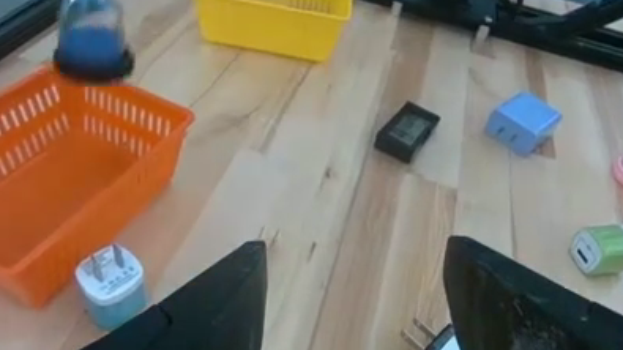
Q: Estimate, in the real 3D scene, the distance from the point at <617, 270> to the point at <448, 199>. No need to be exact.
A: 0.13 metres
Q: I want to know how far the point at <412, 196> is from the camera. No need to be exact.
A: 0.40 metres
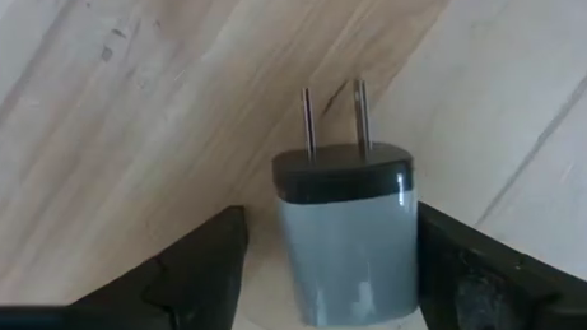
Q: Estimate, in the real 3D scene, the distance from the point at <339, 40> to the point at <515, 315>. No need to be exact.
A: 0.07 metres
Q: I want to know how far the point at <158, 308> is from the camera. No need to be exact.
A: 0.06 metres
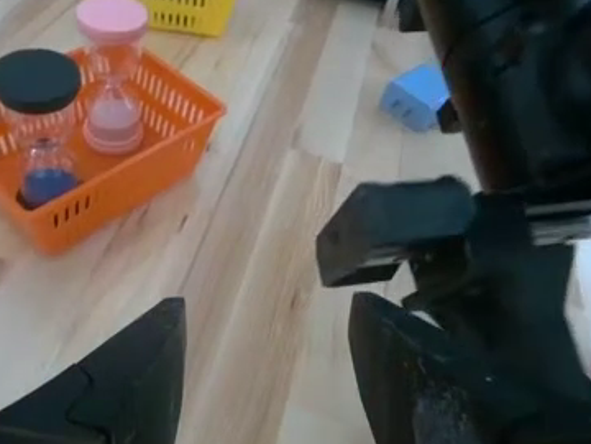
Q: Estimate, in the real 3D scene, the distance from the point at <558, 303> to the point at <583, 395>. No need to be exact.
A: 0.03 metres
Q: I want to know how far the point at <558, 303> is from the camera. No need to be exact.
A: 0.17 metres
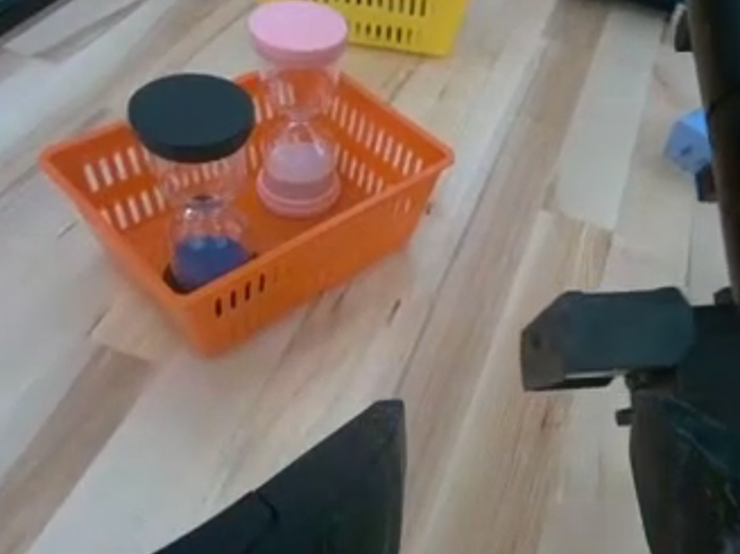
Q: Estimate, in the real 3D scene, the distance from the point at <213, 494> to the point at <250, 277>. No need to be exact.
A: 0.09 metres
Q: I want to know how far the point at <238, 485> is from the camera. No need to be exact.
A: 0.29 metres
